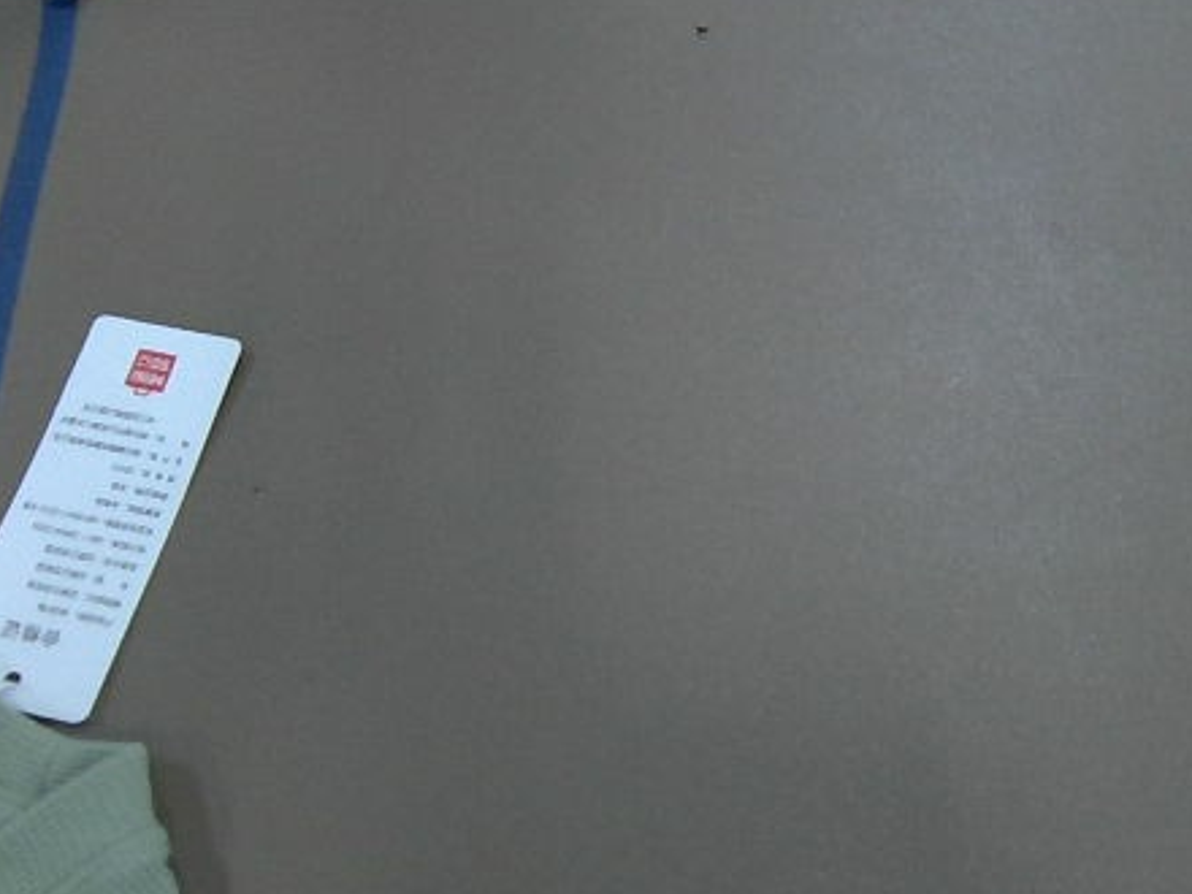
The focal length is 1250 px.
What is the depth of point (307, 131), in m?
0.345
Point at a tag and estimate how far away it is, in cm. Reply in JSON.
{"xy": [55, 591], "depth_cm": 29.5}
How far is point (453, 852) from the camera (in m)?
0.270
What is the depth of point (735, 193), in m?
0.336
